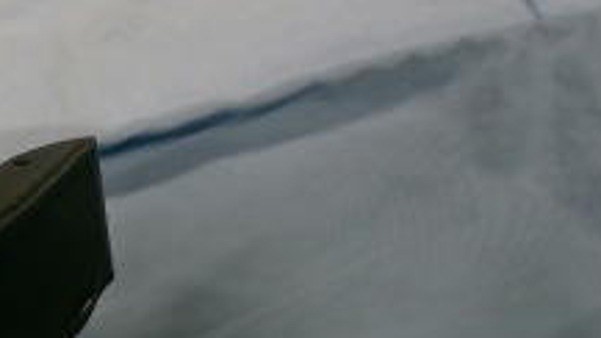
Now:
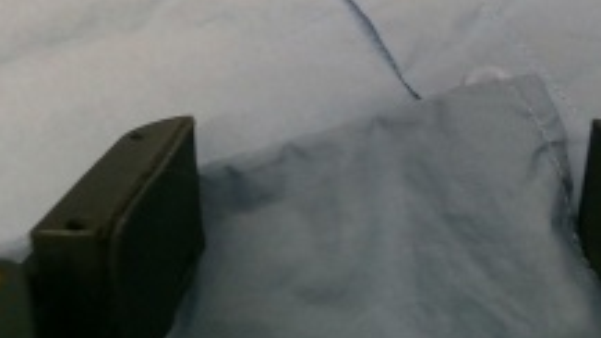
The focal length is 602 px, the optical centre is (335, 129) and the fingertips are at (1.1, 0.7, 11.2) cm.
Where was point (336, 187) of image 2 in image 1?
[500, 77]
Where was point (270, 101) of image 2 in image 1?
[429, 16]
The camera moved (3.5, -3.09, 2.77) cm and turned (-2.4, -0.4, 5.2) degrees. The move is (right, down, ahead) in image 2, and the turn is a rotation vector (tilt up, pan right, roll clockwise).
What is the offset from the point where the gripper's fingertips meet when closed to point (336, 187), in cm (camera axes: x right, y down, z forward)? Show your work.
Match in image 1: (500, 77)
Lens distortion: small
With the camera's turn undone = (500, 77) rotated by (2.4, 0.4, -5.2) degrees = (499, 36)
Shift in x = 499 - 336 = 163 px
Pixels from centre = 499 - 335 = 164 px
Depth = (focal length * move right - pixels from centre * move ahead) / shift = (602 * 3.5 - 164 * 2.77) / 163 = (2107 - 454.28) / 163 = 1652.72 / 163 = 10.1 cm
Right of the camera = (x - centre x) * depth / focal length = (336 - 335) * 10.1 / 602 = 0.0 cm
Down from the camera = (y - centre y) * depth / focal length = (187 - 129) * 10.1 / 602 = 1.0 cm
Offset = (right, down, depth) - fingertips = (0.0, 1.0, 10.1) - (1.1, 0.7, 11.2) = (-1.1, 0.3, -1.1) cm
Between the fingers? yes
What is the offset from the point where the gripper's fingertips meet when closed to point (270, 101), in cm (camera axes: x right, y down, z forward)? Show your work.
Match in image 1: (429, 16)
Lens distortion: small
With the camera's turn undone = (429, 16) rotated by (2.4, 0.4, -5.2) degrees = (422, -19)
Shift in x = 422 - 270 = 152 px
Pixels from centre = 422 - 335 = 87 px
Depth = (focal length * move right - pixels from centre * move ahead) / shift = (602 * 3.5 - 87 * 2.77) / 152 = (2107 - 240.99) / 152 = 1866.01 / 152 = 12.3 cm
Right of the camera = (x - centre x) * depth / focal length = (270 - 335) * 12.3 / 602 = -1.3 cm
Down from the camera = (y - centre y) * depth / focal length = (101 - 129) * 12.3 / 602 = -0.6 cm
Offset = (right, down, depth) - fingertips = (-1.3, -0.6, 12.3) - (1.1, 0.7, 11.2) = (-2.4, -1.3, 1.1) cm
Between the fingers? maybe
